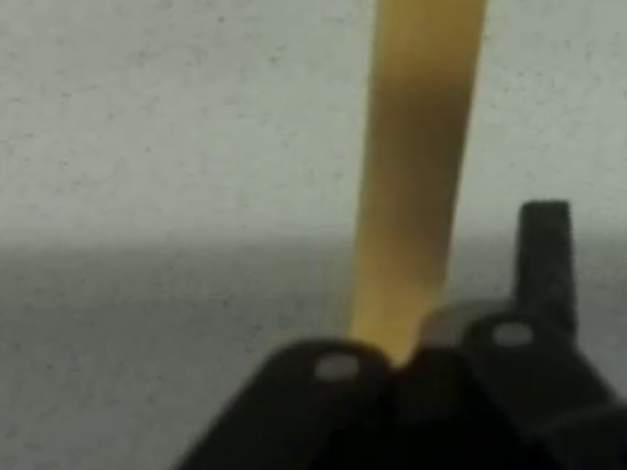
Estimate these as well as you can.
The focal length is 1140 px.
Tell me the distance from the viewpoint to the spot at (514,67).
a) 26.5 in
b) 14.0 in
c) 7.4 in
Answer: b
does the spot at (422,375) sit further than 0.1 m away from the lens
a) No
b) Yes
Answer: b
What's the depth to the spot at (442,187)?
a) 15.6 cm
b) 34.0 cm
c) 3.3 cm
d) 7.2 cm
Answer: a
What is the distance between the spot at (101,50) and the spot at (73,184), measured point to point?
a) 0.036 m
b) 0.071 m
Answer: b
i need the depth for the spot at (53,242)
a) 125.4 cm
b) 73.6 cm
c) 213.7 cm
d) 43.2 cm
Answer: d
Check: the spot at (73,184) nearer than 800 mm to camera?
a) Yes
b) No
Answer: a
